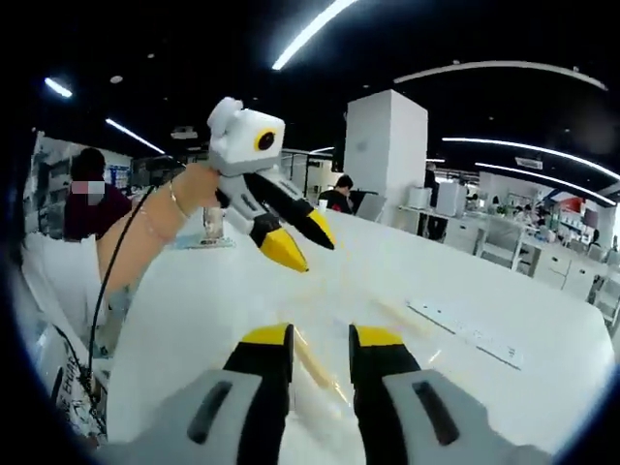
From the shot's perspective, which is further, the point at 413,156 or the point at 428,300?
the point at 413,156

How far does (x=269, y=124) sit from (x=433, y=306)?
0.47 metres

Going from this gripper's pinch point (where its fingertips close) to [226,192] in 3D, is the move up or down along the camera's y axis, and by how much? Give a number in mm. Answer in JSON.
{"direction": "up", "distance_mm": 102}

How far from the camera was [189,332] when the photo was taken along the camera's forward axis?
0.27 meters

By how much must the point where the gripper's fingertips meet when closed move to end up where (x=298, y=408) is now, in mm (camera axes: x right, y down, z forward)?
(-36, 150, 51)

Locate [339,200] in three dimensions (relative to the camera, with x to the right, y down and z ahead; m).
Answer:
(0.236, -0.421, 2.377)

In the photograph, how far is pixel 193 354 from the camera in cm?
22.9

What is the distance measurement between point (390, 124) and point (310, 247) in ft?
9.52

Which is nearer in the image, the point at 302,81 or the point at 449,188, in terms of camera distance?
the point at 449,188

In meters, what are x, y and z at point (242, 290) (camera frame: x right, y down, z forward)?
(-0.175, 0.124, 0.433)

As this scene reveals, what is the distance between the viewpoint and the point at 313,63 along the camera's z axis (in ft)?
7.48

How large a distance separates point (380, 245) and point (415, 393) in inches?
32.30

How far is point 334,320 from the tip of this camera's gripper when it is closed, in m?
0.26

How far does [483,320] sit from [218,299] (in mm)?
593

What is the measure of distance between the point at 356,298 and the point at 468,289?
0.35m

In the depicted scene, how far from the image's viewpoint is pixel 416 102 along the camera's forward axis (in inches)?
116.26

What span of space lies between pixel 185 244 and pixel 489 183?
22.104 feet

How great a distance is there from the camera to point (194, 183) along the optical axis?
0.682 ft

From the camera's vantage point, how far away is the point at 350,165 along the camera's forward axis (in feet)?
12.03

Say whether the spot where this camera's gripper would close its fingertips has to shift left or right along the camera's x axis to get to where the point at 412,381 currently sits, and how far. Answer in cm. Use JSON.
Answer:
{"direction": "right", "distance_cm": 2.0}

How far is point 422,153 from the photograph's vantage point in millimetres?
3276

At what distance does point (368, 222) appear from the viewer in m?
1.31

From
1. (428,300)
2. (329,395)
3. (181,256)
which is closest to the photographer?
(329,395)

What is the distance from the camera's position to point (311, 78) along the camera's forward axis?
274.7 cm

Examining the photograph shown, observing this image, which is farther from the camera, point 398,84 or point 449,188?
point 398,84

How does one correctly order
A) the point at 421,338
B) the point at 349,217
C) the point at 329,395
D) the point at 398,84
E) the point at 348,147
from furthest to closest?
the point at 348,147
the point at 398,84
the point at 349,217
the point at 421,338
the point at 329,395

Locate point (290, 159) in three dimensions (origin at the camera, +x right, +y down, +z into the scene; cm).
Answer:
(-88.6, -232.2, 587.2)
